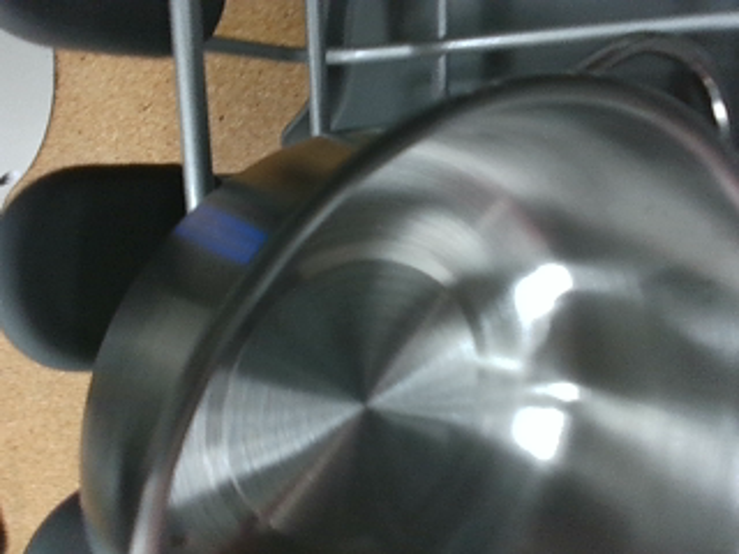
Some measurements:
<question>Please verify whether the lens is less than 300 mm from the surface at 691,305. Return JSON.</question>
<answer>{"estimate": true}</answer>
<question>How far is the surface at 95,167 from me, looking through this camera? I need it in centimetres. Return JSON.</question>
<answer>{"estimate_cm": 13.3}</answer>
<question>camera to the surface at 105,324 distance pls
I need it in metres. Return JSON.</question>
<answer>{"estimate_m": 0.135}</answer>
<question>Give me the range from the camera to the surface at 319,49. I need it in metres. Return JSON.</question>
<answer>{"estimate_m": 0.146}</answer>
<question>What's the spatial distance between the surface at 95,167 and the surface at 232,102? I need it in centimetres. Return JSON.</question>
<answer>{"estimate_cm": 18.3}</answer>
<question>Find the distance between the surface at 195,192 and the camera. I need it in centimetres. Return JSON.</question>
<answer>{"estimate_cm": 12.3}</answer>
